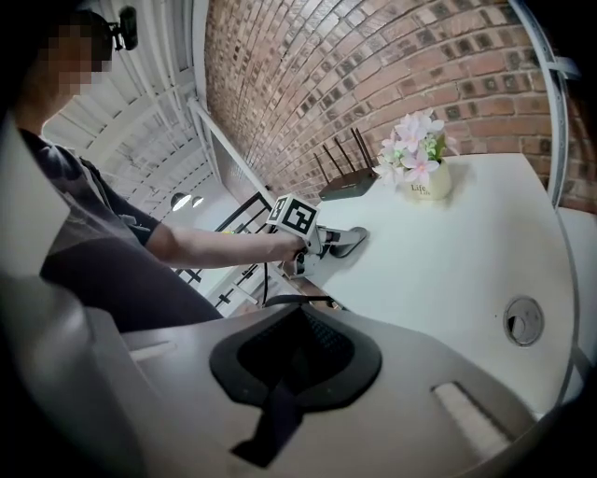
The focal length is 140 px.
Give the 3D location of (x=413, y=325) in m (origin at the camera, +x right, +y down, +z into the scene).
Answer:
(0.155, 0.127, 0.146)

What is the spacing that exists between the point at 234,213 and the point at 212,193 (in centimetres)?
278.4

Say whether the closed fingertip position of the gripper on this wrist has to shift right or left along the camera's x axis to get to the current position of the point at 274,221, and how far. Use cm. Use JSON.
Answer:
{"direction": "left", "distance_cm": 4.4}

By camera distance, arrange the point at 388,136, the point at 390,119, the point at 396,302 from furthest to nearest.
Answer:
the point at 388,136
the point at 390,119
the point at 396,302

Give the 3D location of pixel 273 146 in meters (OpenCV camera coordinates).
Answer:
(-0.249, -0.770, 1.106)

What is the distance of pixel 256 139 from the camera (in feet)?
3.946

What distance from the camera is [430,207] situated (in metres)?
0.263

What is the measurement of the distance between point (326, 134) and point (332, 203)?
0.407 metres

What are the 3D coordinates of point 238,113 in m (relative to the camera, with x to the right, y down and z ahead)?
(-0.615, -1.164, 1.044)

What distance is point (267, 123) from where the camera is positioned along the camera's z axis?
92.3cm

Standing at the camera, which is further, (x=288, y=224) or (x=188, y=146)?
(x=188, y=146)

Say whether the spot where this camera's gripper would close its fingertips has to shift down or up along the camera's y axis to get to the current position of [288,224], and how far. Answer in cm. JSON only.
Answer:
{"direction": "up", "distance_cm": 7.0}

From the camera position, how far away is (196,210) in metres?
3.607

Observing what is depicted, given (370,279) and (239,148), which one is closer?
(370,279)

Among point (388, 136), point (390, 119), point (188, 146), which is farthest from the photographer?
point (188, 146)

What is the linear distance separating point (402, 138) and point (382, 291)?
0.971 ft

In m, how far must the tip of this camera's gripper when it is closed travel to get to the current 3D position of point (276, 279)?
0.895

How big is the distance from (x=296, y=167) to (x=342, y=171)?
0.475 metres

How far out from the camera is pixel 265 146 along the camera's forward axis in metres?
1.196

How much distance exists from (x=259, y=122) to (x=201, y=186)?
3652 mm

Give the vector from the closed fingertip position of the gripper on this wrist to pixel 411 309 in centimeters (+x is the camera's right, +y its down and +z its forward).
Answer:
(16.9, 5.8, 5.6)

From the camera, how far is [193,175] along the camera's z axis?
3305mm

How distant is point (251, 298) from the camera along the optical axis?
5.272 ft

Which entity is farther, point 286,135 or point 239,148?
point 239,148

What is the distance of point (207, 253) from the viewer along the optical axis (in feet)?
0.808

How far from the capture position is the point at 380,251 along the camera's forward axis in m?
0.280

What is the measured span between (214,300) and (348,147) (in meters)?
1.206
